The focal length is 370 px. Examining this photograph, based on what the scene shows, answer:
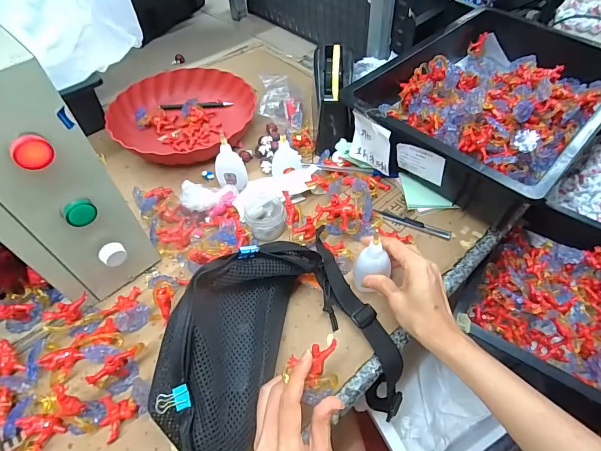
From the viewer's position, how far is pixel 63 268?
41.5cm

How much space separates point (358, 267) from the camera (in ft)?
1.406

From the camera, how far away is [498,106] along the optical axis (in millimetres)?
533

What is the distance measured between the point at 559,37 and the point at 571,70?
2.60 inches

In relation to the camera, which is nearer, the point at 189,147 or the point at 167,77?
the point at 189,147

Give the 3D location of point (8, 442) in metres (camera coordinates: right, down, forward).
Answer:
(-0.291, 0.217, 0.384)

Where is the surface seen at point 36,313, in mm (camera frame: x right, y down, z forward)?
(-309, 103, 449)

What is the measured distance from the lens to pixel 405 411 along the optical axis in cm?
58.4

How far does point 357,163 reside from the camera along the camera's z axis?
0.595 m

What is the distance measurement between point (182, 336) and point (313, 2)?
2.507 ft

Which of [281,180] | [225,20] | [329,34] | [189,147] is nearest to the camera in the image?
[281,180]

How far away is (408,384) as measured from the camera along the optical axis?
1.992ft

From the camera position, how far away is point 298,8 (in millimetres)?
854

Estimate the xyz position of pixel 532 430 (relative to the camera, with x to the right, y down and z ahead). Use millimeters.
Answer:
(195, 173, 299)

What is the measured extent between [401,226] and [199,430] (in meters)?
0.355

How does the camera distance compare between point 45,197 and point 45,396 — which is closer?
point 45,197

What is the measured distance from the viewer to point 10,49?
29.7 cm

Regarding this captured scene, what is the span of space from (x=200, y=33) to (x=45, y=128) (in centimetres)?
77.6

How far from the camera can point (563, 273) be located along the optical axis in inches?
23.90

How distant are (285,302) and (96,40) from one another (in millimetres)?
511

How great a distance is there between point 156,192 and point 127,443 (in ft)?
1.093

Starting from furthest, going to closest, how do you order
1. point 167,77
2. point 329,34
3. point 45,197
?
point 329,34 > point 167,77 > point 45,197
